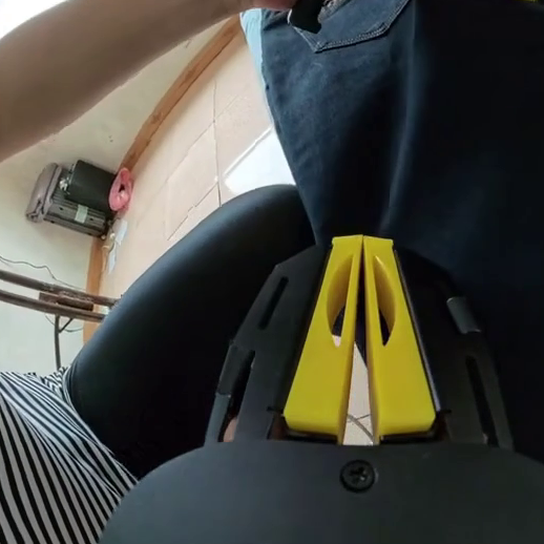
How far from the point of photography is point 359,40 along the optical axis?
232 millimetres

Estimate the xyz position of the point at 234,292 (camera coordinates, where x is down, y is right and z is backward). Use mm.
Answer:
(18, -33, -262)

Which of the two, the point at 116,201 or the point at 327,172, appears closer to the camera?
the point at 327,172

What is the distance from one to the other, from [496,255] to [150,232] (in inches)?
97.96

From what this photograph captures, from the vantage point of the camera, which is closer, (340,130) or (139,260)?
(340,130)

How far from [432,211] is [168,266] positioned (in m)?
0.24

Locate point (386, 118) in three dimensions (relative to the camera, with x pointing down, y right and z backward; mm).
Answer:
(-118, 82, -193)

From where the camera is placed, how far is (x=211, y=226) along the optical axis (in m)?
0.29

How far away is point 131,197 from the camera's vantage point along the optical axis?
3.06 m

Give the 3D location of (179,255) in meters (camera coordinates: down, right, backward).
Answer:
(-0.014, -0.090, -0.284)

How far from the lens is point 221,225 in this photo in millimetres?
281

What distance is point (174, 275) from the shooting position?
275mm

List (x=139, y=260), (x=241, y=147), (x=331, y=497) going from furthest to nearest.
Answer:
(x=139, y=260) > (x=241, y=147) > (x=331, y=497)

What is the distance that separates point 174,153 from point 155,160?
1.689 ft

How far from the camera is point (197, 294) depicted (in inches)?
10.51

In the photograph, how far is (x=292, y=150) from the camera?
0.849ft

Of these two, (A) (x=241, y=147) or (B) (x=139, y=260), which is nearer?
(A) (x=241, y=147)

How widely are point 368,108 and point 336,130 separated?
3.2 cm

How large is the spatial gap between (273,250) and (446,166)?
158 mm

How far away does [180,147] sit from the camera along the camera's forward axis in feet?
7.71

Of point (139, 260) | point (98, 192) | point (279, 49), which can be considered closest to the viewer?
point (279, 49)

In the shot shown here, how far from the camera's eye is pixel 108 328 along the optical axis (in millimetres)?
300

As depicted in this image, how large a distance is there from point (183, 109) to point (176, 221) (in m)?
1.40
